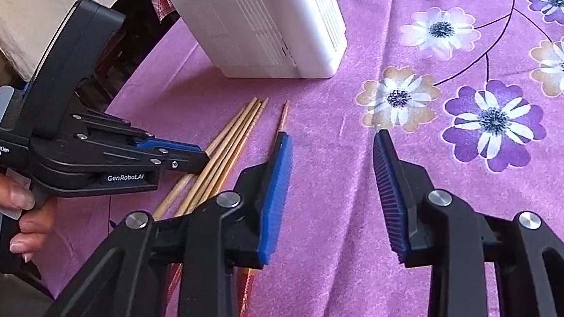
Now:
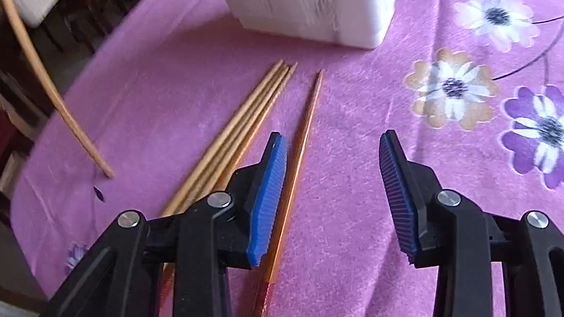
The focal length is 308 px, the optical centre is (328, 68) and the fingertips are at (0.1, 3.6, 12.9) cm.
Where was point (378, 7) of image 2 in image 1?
[323, 43]
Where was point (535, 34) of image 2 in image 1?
[477, 37]
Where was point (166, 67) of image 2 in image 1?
[164, 117]
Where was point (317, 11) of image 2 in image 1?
[278, 54]
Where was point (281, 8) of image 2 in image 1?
[250, 55]
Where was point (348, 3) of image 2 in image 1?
[298, 44]
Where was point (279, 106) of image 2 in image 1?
[255, 135]
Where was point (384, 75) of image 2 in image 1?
[338, 97]
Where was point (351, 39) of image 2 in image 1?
[309, 72]
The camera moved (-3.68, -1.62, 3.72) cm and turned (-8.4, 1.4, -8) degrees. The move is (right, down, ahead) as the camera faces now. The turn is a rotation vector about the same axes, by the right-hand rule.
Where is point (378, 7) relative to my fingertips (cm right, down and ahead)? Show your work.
In image 1: (323, 43)
Lens distortion: small
Corrected for the turn = (323, 43) rotated by (8.4, -1.4, 8) degrees = (322, -4)
Disparity in x = 322 - 378 = -56 px
Pixels from centre = 322 - 328 = -6 px
Depth = (focal length * move right - pixels from centre * move ahead) / disparity = (308 * (-3.68) - (-6) * 3.72) / (-56) = (-1133.44 - (-22.32)) / (-56) = -1111.12 / (-56) = 19.8 cm
Right of the camera = (x - centre x) * depth / focal length = (378 - 328) * 19.8 / 308 = 3.2 cm
Down from the camera = (y - centre y) * depth / focal length = (7 - 68) * 19.8 / 308 = -3.9 cm
From the fingertips = (right, down, depth) - fingertips = (3.2, -3.9, 19.8) - (0.1, 3.6, 12.9) = (3.1, -7.5, 6.9) cm
Would closing now pinch that exact spot? no
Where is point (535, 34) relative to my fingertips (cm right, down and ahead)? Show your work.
In image 1: (477, 37)
Lens distortion: too large to triangulate
Depth by eye ≈ 20.1 cm
Right of the camera ≈ 16.3 cm
Down from the camera ≈ -2.7 cm
From the fingertips = (right, down, depth) - fingertips = (16.3, -2.7, 20.1) - (0.1, 3.6, 12.9) = (16.2, -6.3, 7.2) cm
Would closing now pinch that exact spot? no
